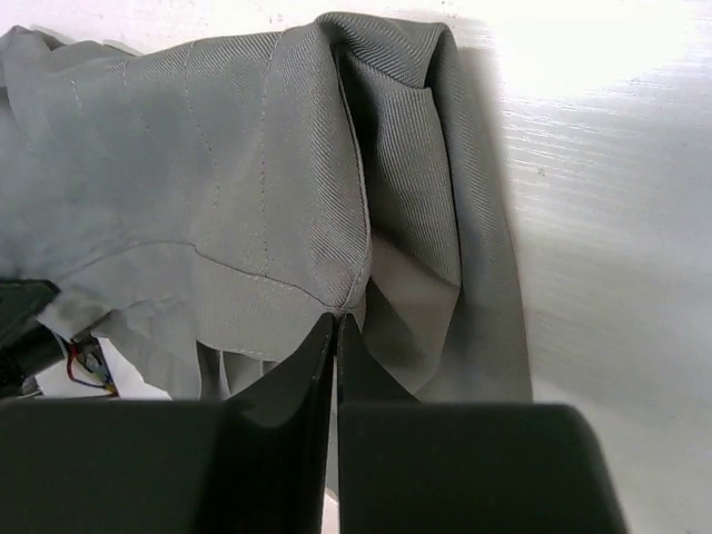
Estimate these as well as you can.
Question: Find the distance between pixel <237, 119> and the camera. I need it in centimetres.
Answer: 17.8

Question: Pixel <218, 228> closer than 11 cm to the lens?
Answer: No.

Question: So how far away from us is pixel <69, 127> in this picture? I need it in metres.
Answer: 0.242

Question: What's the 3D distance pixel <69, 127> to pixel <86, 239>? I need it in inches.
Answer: 3.6

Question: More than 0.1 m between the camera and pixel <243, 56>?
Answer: Yes.

